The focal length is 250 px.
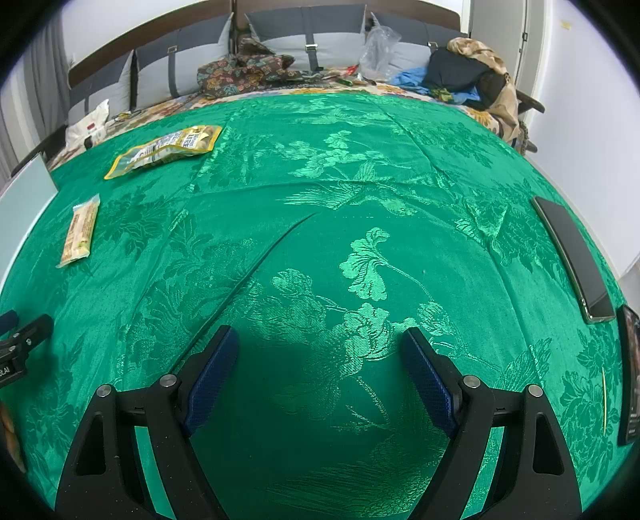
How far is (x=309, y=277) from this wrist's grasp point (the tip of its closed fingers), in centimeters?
3.3

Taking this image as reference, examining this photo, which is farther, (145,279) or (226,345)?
(145,279)

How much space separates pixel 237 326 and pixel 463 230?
175 millimetres

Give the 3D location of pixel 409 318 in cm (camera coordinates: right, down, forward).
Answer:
(5.1, 2.9, 12.8)

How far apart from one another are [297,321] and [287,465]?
2.94 inches

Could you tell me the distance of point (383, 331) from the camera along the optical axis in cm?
12.4

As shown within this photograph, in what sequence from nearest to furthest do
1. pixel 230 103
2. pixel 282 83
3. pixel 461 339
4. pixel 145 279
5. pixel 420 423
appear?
pixel 420 423, pixel 461 339, pixel 145 279, pixel 230 103, pixel 282 83

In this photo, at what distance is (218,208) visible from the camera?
0.186 m

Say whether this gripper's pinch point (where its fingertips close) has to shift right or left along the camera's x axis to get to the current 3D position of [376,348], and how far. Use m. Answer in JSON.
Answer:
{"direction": "right", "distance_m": 0.029}

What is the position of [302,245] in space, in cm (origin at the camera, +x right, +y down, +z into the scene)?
(-1.0, -1.3, 16.0)

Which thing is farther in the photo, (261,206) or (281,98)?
(281,98)

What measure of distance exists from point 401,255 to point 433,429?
0.107 m

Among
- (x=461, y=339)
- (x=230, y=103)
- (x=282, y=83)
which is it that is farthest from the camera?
(x=282, y=83)

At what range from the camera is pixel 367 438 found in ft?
0.297

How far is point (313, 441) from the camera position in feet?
0.297

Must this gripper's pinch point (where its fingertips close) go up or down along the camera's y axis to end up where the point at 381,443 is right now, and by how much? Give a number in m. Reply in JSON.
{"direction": "down", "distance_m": 0.045}

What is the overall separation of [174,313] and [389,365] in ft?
0.408

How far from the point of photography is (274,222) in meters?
0.174

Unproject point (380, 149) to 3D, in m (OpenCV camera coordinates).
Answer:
(0.070, -0.128, 0.248)

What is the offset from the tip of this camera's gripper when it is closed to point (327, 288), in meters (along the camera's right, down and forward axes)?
(0.005, -0.023, 0.011)

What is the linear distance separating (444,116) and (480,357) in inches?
18.11

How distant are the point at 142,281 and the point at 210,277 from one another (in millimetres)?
57

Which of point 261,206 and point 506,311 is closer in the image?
point 506,311

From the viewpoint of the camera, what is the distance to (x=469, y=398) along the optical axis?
2.41 inches

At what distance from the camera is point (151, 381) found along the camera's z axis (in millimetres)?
102

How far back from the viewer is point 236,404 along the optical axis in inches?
3.95

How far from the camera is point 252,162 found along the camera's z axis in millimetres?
231
